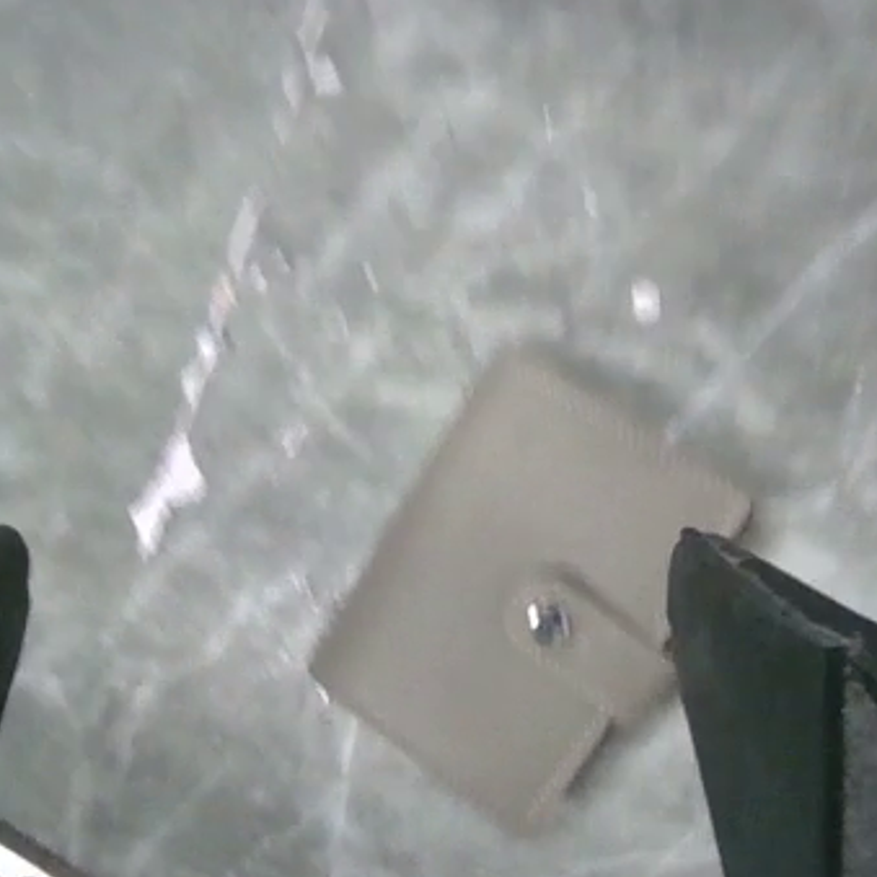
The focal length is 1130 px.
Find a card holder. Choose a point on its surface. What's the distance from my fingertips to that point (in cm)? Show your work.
Where the fingertips would meet: pixel (344, 560), depth ≈ 14.9 cm
Card holder: pixel (492, 642), depth ≈ 30.1 cm
Ahead = object depth - fingertip depth = 30.1 - 14.9 = 15.2 cm
Right of the fingertips ≈ 3.4 cm
Down from the fingertips ≈ 4.1 cm
Distance = √(ahead² + right² + down²) = √(15.2² + 3.4² + 4.1²) = 16.1 cm
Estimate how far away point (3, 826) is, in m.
0.37
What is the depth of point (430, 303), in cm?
31.1
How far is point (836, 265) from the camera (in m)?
0.27
